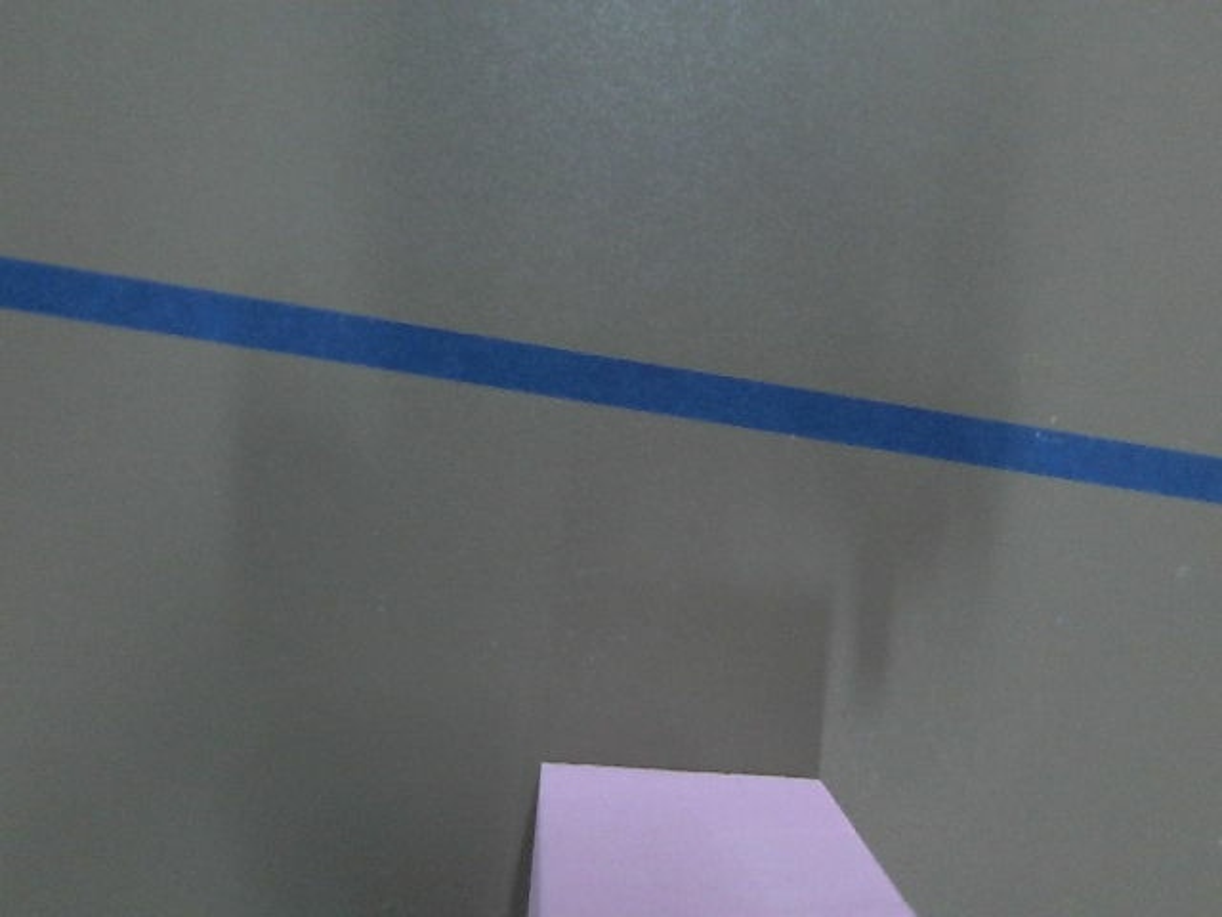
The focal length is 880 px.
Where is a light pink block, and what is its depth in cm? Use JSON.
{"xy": [634, 841], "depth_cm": 15.8}
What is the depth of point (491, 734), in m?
0.187
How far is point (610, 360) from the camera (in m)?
0.182
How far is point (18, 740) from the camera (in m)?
0.179
